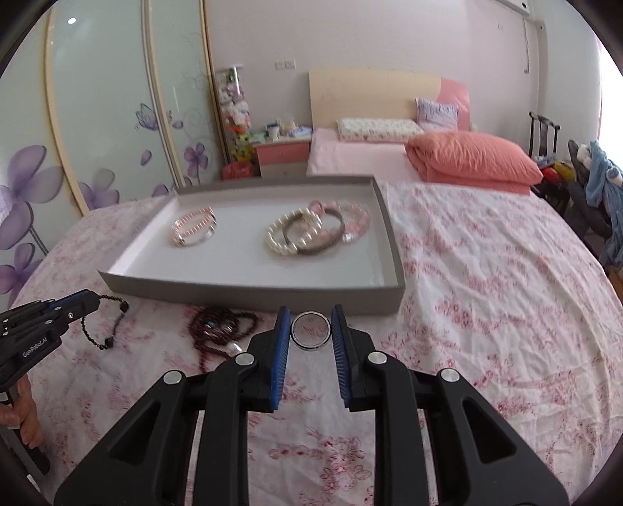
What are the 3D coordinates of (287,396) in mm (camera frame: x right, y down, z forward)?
(-16, 95, 139)

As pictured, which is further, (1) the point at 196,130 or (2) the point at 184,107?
(1) the point at 196,130

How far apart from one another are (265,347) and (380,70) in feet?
7.318

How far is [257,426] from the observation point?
0.401 ft

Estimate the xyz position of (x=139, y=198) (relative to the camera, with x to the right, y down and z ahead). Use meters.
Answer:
(-0.984, -0.309, 1.093)

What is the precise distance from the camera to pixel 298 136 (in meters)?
1.783

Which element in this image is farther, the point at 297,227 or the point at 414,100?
the point at 414,100

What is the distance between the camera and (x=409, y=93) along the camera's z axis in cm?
161.8

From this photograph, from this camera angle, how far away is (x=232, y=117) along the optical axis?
1.752 m

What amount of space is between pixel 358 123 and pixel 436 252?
69.78 inches

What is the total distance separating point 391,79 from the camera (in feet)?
5.160

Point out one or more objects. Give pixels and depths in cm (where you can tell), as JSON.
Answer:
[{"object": "white bedspread", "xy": [486, 273], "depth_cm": 20.2}, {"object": "dark bead string", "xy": [102, 326]}, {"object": "silver ring", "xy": [311, 332]}, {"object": "grey tray", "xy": [249, 290], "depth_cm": 17.4}]

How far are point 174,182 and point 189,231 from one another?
4.726 ft

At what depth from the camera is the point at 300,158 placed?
1.824 m

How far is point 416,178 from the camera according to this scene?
3.570 ft

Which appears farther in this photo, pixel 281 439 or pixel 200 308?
pixel 200 308

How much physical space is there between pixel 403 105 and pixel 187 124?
1.782m

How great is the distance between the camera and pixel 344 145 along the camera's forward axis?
59.95 inches
